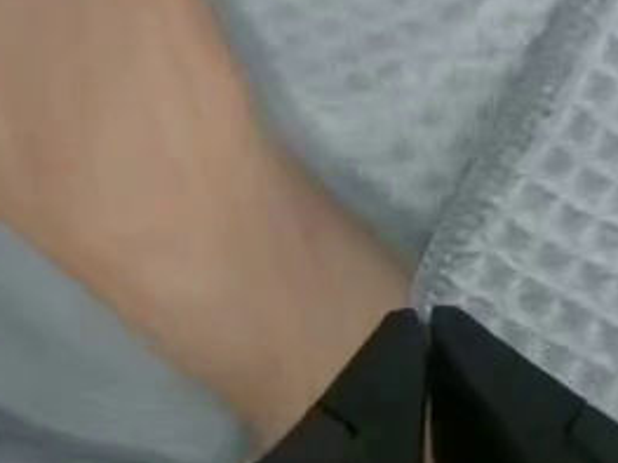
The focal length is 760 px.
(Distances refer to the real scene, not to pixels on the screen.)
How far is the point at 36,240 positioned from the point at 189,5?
57mm

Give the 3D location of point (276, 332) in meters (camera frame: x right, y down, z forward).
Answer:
(-0.006, 0.018, 0.140)

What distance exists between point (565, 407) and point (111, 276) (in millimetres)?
100

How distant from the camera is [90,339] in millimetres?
140

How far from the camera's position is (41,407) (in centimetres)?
13.7

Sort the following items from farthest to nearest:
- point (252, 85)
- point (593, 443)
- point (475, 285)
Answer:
point (252, 85) > point (475, 285) > point (593, 443)

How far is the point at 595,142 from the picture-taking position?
12.8 cm

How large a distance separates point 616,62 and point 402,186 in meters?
0.043

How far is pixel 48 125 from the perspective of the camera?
159mm

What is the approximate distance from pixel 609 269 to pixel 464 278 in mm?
24

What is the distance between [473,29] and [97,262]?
0.085 meters

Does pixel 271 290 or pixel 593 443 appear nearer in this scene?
pixel 593 443

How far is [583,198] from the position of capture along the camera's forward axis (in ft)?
0.416

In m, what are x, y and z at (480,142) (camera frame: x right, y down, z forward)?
(0.031, -0.016, 0.135)

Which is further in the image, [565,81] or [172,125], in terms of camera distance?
[172,125]

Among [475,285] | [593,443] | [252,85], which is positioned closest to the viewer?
[593,443]

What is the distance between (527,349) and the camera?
12.3cm

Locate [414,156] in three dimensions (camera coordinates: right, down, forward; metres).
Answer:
(0.019, -0.014, 0.137)

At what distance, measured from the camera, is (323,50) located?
0.482 ft

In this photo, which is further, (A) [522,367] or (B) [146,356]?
(B) [146,356]

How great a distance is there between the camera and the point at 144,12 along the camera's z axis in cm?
15.9

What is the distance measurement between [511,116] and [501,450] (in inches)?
3.11

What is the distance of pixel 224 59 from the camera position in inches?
6.02
